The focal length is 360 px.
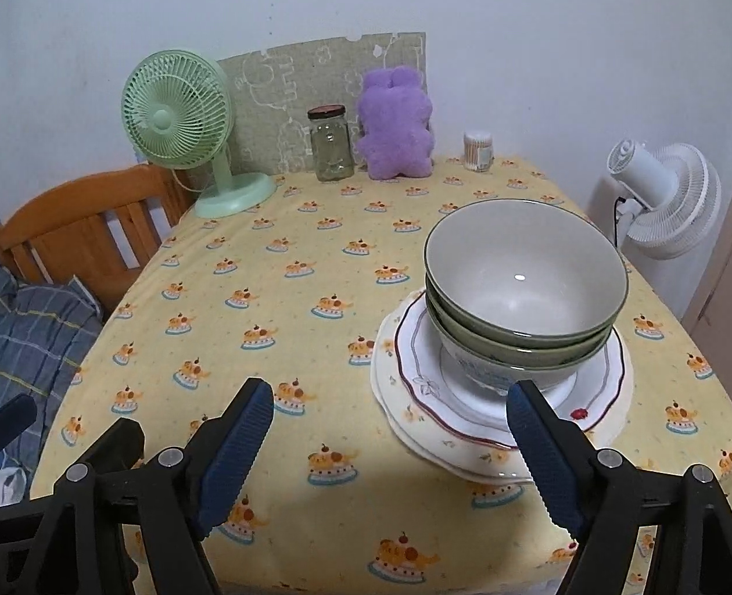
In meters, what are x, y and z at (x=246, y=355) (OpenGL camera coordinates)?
(-0.118, -0.057, -0.334)

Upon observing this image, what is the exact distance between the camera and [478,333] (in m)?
0.169

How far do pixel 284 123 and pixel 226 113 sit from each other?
0.212 m

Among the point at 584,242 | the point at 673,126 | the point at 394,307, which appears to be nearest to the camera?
the point at 584,242

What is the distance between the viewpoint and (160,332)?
372mm

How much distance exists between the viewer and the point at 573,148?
2.218 feet

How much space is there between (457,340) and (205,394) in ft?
0.782

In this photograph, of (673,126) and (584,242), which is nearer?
(584,242)

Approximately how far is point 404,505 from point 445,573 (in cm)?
5.6

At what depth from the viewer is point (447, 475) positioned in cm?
22.0

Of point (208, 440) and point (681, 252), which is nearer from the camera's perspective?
point (208, 440)

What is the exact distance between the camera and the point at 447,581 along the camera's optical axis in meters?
0.162

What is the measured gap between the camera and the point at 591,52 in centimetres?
52.6

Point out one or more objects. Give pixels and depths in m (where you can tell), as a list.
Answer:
- green fan [183,135]: 0.462 m
- small container [479,150]: 0.603 m
- white fan [665,199]: 0.528 m
- purple plush toy [398,129]: 0.575 m
- glass jar [331,144]
- yellow tablecloth [305,309]: 0.376 m

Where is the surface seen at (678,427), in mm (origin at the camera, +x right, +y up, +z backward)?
(259, -112, -198)

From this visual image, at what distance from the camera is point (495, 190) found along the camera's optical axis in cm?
55.8

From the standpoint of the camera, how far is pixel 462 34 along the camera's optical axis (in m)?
0.541

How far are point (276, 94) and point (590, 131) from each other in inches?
27.63
